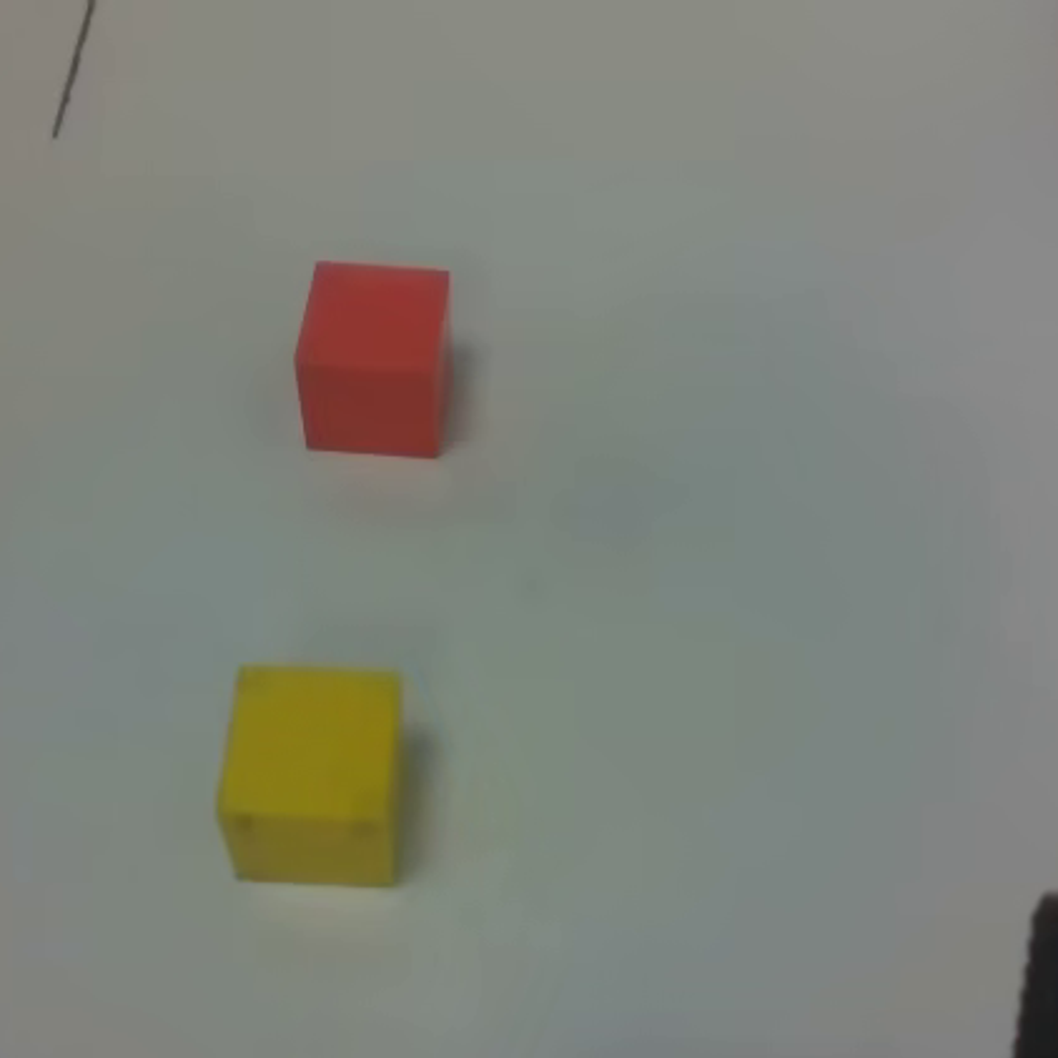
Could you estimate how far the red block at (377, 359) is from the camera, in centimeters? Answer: ~43.7 centimeters
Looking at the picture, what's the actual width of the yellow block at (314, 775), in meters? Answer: ~0.043 meters
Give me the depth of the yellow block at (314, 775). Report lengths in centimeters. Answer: ~36.2 centimeters
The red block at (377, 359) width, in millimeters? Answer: ~43 millimeters
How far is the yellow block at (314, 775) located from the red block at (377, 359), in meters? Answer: ~0.135 meters
